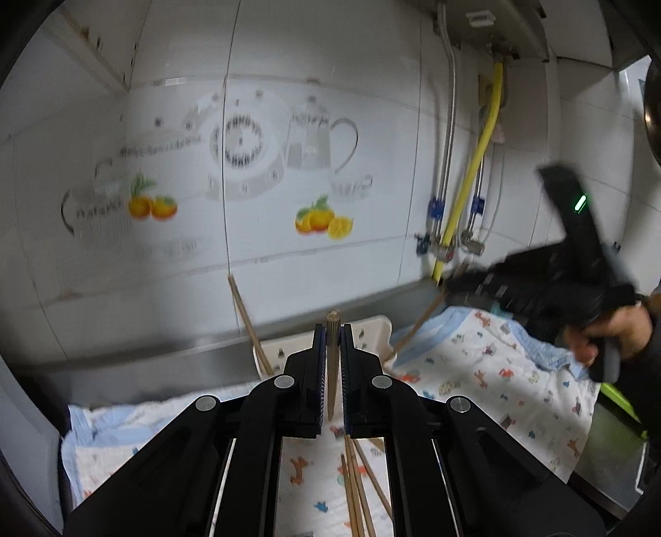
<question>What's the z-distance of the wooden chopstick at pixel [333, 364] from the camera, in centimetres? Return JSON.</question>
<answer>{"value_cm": 12.8}</answer>
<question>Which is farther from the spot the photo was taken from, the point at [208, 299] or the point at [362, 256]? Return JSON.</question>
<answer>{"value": "point at [362, 256]"}</answer>
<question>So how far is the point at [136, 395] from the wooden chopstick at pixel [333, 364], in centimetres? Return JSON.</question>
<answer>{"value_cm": 38.7}</answer>
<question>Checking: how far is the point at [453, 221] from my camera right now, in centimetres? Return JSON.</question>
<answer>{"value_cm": 51.6}</answer>
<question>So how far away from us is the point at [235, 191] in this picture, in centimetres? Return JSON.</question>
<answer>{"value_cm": 29.4}</answer>
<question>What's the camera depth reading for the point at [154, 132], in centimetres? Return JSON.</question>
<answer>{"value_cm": 20.9}</answer>
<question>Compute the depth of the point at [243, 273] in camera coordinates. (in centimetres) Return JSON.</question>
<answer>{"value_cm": 34.5}</answer>
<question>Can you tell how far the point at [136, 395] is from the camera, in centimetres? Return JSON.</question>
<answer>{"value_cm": 28.0}</answer>
